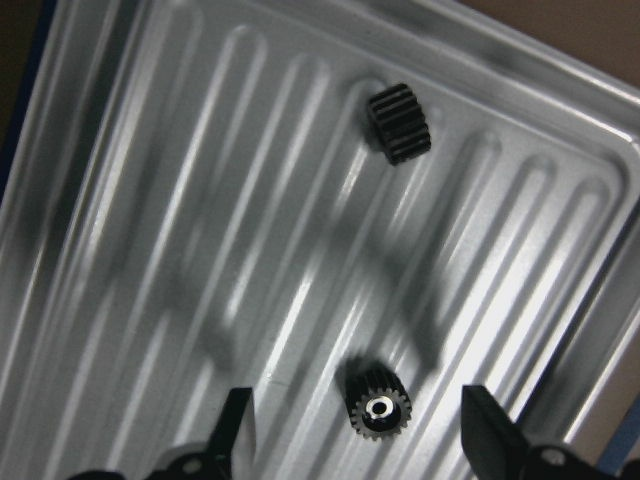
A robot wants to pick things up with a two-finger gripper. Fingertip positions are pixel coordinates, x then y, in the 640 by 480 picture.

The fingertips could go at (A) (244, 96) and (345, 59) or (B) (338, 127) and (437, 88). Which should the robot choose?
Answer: B

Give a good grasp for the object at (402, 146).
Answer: [[340, 149], [448, 100]]

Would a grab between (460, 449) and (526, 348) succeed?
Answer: No

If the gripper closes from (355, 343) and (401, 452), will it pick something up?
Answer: Yes

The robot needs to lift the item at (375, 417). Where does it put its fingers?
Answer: [[317, 414], [439, 385]]

